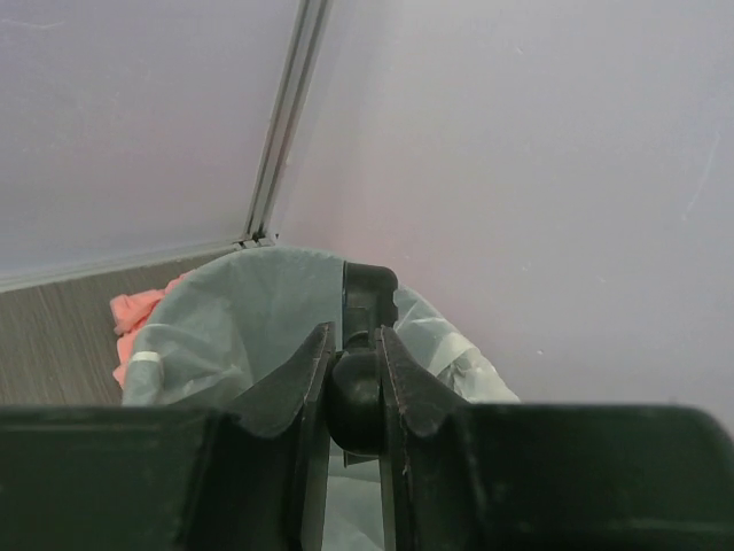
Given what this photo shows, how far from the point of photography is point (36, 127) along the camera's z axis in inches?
19.53

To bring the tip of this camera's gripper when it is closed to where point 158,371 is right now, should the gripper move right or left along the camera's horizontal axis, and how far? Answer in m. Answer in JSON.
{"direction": "left", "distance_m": 0.114}

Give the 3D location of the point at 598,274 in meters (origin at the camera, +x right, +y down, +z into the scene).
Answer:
(0.213, -0.005, 0.402)

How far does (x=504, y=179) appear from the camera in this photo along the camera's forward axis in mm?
449

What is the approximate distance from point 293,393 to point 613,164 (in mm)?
383

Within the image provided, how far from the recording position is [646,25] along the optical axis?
0.338m

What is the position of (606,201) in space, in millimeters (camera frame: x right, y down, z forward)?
(211, -68, 384)

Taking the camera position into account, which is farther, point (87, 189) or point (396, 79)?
point (87, 189)

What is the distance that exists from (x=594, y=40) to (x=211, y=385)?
40.2cm

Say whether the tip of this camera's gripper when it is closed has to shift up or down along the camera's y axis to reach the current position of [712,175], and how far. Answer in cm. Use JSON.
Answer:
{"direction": "up", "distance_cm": 9.5}

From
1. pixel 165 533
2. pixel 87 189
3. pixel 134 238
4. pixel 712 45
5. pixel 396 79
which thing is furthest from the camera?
pixel 134 238

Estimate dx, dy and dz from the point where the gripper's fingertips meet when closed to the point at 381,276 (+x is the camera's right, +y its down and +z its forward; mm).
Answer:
(12, -20, 73)

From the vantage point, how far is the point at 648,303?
37.7 cm

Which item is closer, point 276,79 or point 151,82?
point 151,82

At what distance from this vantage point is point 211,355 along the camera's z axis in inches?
12.30

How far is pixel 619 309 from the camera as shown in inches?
15.55

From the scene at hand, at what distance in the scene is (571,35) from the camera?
376mm

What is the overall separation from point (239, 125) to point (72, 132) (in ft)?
0.694

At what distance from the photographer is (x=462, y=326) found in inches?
20.79

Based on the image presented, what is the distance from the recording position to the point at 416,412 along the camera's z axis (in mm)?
77

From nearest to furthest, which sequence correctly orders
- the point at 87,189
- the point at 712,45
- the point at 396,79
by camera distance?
the point at 712,45, the point at 396,79, the point at 87,189

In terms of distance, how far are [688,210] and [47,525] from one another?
42.1cm

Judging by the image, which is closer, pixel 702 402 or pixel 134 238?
pixel 702 402

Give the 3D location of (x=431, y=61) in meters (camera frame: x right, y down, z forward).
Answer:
(0.076, -0.235, 0.480)

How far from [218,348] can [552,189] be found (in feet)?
1.061

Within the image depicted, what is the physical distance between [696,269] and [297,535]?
390mm

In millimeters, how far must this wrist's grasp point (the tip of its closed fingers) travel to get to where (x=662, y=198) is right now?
326
